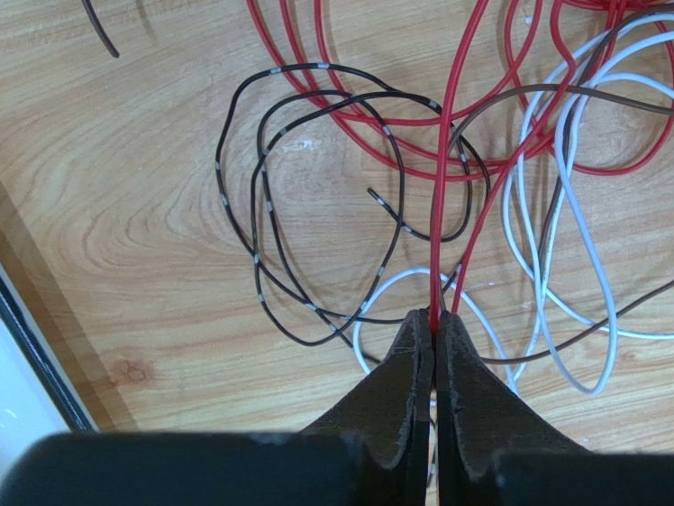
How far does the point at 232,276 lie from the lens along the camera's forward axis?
212 mm

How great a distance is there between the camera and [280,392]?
0.229 metres

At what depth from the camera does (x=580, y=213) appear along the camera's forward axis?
18.4cm

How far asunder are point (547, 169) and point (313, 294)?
92 millimetres

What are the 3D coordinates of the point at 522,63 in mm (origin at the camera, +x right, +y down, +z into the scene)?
(57, -59, 175)

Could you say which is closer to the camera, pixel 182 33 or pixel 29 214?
pixel 182 33

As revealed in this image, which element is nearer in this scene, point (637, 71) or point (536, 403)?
point (637, 71)

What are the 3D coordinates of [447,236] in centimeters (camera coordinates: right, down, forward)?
(3.8, -0.6, 19.8)

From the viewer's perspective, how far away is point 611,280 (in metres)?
0.199

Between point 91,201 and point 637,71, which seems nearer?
point 637,71

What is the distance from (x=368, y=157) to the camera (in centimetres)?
19.1

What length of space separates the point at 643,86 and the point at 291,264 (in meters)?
0.131

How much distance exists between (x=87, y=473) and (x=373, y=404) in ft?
0.189

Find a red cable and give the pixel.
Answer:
(439, 197)

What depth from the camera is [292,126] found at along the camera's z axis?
0.190 m

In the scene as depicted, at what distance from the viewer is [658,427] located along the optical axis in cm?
22.1

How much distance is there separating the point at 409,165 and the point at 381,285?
0.044 m

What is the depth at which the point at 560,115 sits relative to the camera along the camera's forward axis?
0.582 feet
